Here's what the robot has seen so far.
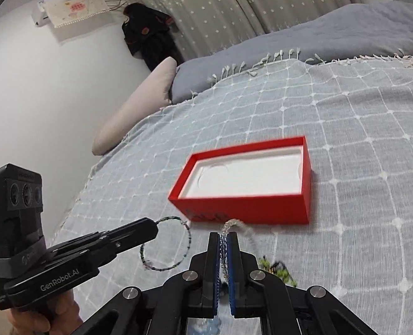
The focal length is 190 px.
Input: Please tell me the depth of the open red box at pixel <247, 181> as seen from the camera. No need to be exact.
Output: 0.24 m
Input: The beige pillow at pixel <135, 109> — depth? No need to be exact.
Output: 0.90 m
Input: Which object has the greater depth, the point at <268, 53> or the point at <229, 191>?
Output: The point at <268, 53>
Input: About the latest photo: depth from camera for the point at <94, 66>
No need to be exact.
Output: 1.56 m
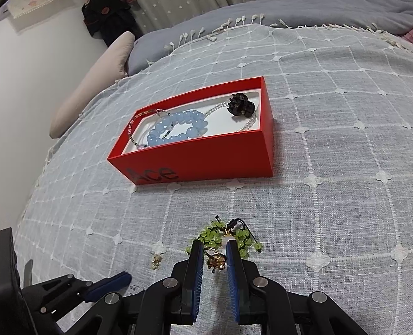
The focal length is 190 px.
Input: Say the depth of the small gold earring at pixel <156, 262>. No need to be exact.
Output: 0.17 m
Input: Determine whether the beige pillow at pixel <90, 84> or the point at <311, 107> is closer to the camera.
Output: The point at <311, 107>
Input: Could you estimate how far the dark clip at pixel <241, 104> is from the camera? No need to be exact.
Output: 0.18 m
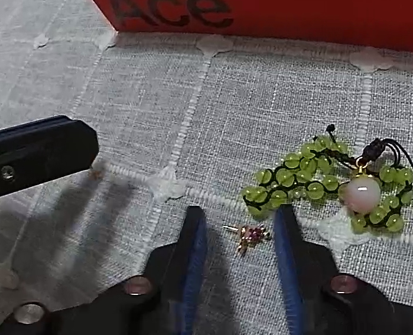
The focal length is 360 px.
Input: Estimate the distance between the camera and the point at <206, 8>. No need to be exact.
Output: 0.15 m
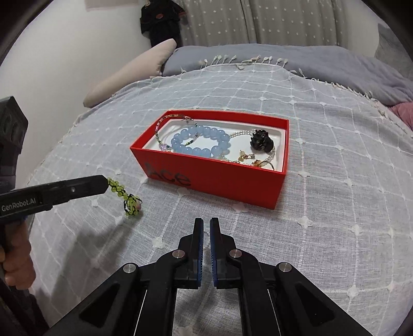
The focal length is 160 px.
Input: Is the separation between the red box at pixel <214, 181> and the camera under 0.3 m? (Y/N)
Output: Y
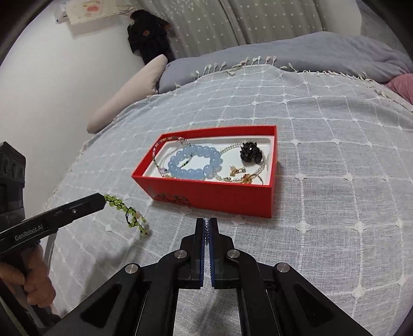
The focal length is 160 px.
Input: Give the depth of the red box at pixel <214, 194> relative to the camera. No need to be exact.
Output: 0.16 m
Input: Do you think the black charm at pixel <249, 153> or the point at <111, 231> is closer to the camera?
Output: The black charm at pixel <249, 153>
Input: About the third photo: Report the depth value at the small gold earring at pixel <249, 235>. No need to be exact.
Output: 0.13 m
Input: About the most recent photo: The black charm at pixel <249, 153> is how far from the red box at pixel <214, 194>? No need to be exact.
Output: 0.06 m
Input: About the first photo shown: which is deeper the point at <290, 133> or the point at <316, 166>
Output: The point at <290, 133>
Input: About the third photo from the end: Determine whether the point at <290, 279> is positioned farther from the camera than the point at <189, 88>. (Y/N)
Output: N
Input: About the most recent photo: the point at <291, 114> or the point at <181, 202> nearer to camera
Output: The point at <181, 202>
